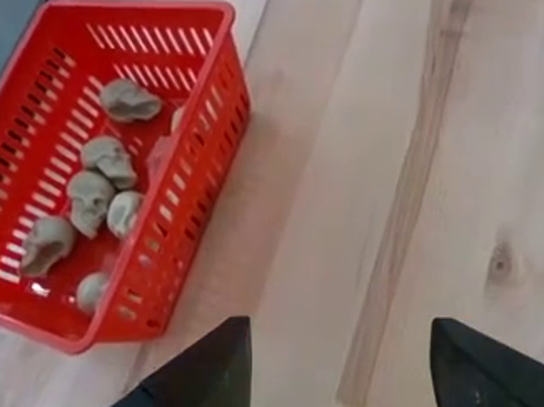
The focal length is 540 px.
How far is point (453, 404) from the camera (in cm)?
9.4
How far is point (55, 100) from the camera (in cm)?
27.3
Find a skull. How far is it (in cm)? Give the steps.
Location: (90, 190)
Opposite edges: (73, 226), (99, 175)
Size in the image = √((99 − 73)² + (226 − 175)²) = 57 px
Actual size ≈ 2.7 cm
Distance from the camera = focal length × actual size / size in the image = 540 × 2.7 / 57 = 25.6 cm
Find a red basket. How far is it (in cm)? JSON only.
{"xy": [157, 42], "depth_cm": 25.7}
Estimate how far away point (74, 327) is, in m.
0.219
